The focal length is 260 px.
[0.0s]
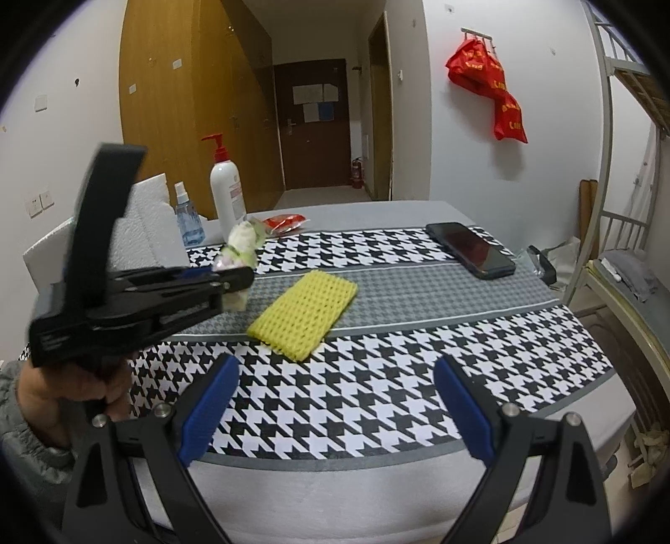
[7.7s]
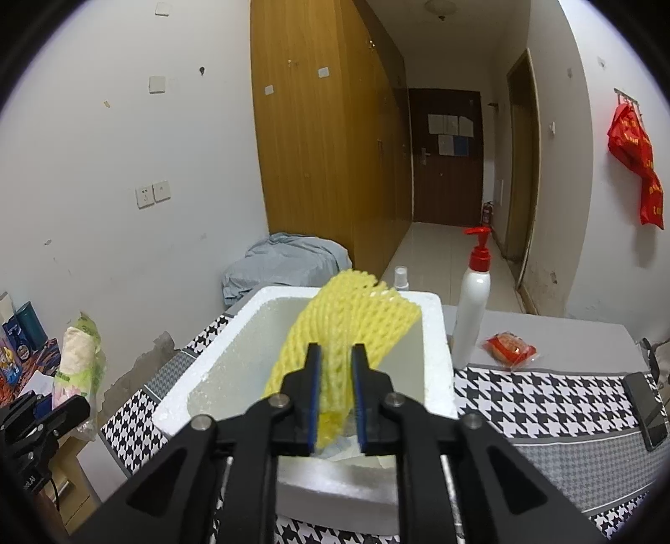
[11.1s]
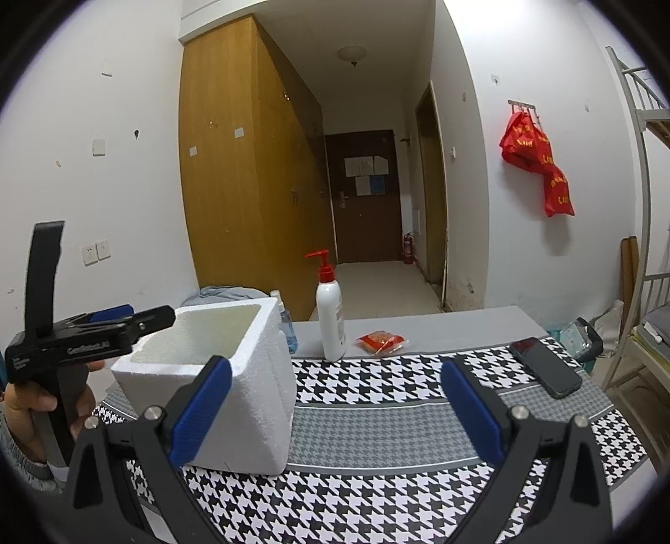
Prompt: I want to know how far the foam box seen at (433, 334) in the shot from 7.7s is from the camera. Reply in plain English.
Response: Around 172 millimetres.

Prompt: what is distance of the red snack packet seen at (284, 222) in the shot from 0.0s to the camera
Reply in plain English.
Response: Estimated at 434 millimetres.

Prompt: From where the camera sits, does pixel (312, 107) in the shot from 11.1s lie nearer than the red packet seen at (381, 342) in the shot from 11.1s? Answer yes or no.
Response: No

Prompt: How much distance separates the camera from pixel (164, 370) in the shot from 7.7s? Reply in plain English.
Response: Approximately 363 millimetres.

